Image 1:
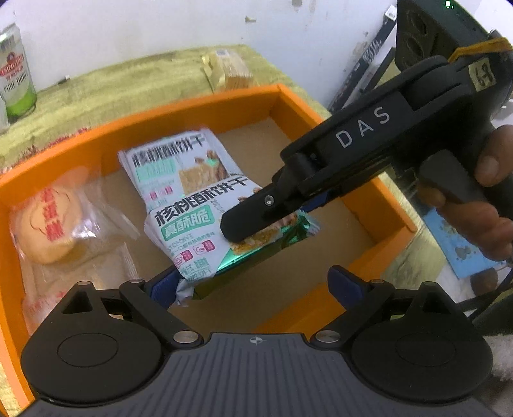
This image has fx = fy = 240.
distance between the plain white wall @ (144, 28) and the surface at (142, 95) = 0.17 meters.
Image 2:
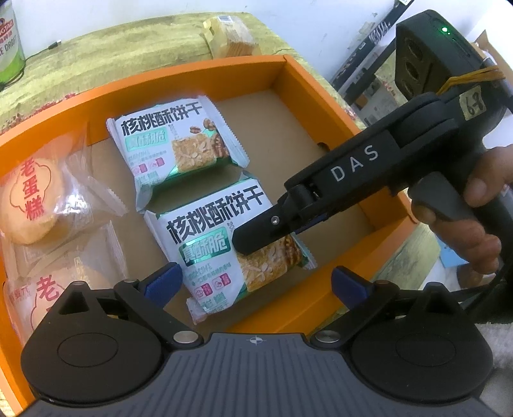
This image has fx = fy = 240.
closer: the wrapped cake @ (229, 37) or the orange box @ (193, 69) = The orange box.
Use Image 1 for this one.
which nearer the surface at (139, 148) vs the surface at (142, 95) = The surface at (139, 148).
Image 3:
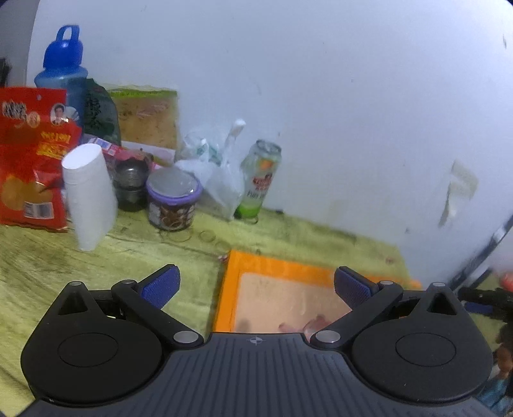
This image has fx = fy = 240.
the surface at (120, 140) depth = 0.45 meters.
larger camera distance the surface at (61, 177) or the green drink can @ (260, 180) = The green drink can @ (260, 180).
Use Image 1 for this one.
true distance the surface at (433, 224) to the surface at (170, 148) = 1.62 meters.
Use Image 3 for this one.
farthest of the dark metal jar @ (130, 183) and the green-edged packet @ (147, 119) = The green-edged packet.
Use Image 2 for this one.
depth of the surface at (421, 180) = 0.11 meters.
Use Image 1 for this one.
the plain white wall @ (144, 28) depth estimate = 0.31 meters.
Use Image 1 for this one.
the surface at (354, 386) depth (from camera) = 0.04 meters.
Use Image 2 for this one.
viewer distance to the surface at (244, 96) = 0.27 meters.
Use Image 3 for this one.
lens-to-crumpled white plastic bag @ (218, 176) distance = 0.42 meters.
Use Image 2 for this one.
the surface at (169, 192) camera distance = 0.20 meters.
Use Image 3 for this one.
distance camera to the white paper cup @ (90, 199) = 0.29 meters.
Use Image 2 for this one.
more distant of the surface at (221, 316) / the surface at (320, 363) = The surface at (221, 316).
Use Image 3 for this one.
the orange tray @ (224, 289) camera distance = 0.31 meters.
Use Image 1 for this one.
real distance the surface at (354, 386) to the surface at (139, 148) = 0.25 meters.
